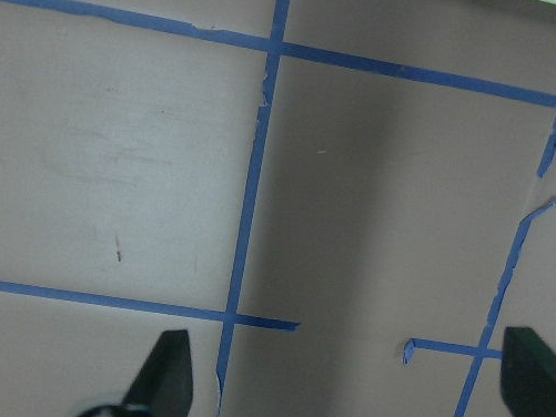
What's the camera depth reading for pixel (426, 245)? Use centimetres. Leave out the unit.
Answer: 45.1
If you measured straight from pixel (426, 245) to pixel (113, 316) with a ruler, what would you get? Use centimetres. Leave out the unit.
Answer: 28.6
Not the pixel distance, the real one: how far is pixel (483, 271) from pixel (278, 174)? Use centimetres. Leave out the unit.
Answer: 20.5
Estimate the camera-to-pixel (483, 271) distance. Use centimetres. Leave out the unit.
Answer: 45.8
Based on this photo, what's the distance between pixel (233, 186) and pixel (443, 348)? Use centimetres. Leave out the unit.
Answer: 25.0
